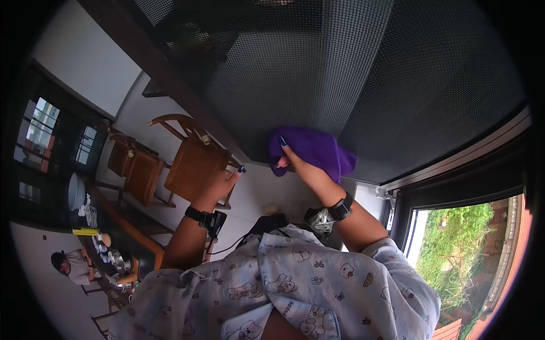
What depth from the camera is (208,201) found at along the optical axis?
0.389 meters

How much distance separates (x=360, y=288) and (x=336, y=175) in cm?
21.8

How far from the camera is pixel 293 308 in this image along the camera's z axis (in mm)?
165

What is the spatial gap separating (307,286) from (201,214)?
0.268 meters

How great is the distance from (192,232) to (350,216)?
32.9 centimetres

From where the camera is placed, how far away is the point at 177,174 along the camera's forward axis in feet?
3.707

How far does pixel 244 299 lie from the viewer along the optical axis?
18.4cm

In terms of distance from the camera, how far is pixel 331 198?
0.309 m

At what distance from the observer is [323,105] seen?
785 millimetres

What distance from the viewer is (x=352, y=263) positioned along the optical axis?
19.0 cm

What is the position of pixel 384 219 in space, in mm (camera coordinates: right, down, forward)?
(423, 176, 523)

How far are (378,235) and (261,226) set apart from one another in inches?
25.81

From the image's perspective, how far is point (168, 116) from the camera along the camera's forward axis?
87.8 centimetres

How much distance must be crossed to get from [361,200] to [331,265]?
45.2 cm

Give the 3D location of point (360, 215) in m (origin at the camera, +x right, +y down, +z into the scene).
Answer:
(0.182, 0.088, 0.308)

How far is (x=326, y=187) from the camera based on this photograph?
0.312m

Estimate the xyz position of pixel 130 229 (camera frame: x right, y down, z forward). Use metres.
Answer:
(-0.894, 0.368, 0.809)

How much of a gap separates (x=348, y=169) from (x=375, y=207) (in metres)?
0.370
